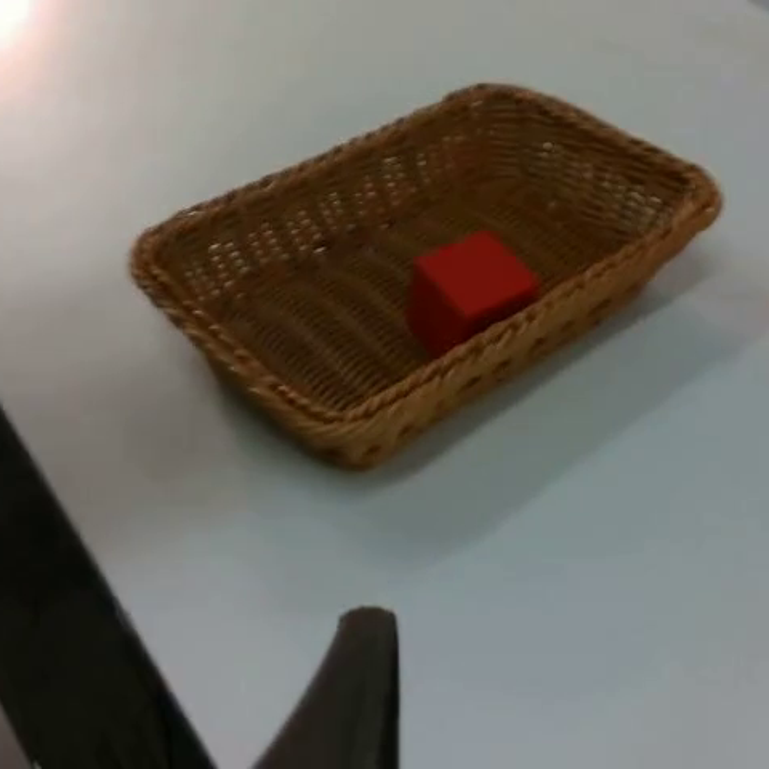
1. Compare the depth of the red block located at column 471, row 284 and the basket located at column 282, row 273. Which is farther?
the basket
